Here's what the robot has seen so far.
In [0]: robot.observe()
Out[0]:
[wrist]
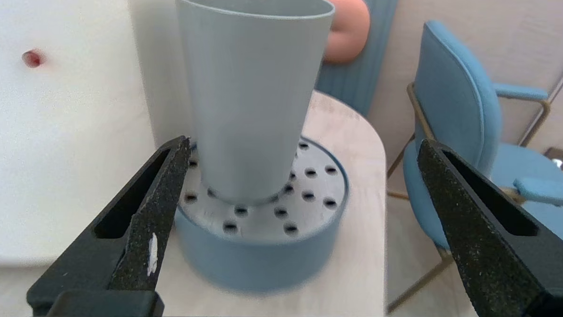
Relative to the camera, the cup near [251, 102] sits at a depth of 16 cm.
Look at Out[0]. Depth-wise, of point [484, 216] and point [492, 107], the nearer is point [484, 216].
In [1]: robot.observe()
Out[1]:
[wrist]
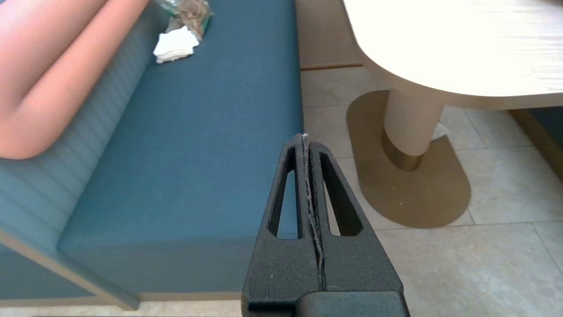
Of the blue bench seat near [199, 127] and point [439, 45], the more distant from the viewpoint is the blue bench seat near [199, 127].
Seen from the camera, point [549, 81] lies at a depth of 35 cm.
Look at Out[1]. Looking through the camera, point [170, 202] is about 64 cm away.
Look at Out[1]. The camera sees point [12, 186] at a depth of 53 cm.
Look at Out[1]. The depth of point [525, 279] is 91 cm.
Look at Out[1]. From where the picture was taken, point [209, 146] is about 73 cm away.
